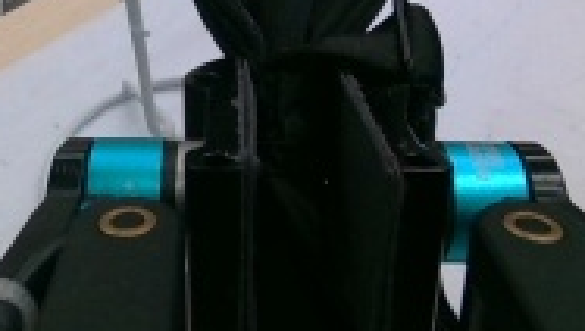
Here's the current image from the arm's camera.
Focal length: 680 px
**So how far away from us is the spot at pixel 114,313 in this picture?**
approx. 5.9 cm

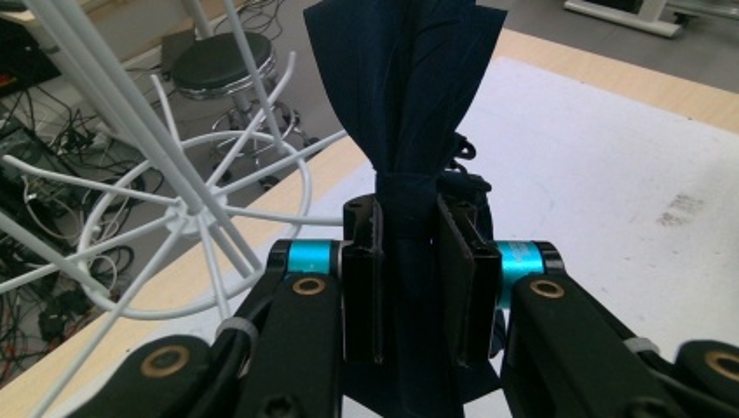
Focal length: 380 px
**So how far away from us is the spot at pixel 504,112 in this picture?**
approx. 48.4 cm

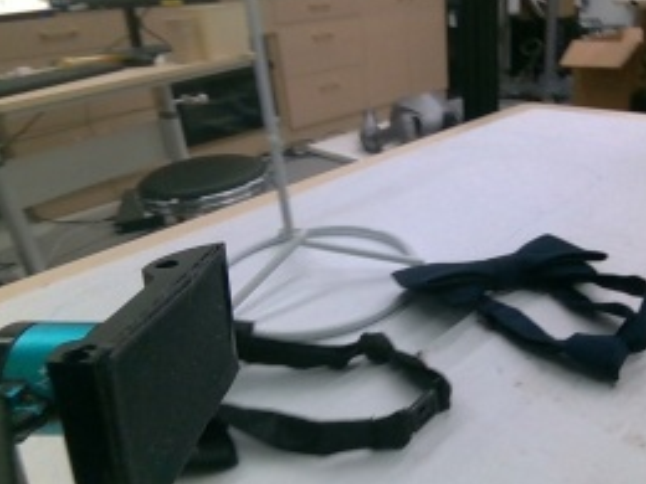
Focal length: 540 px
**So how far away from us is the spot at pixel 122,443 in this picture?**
approx. 6.8 cm

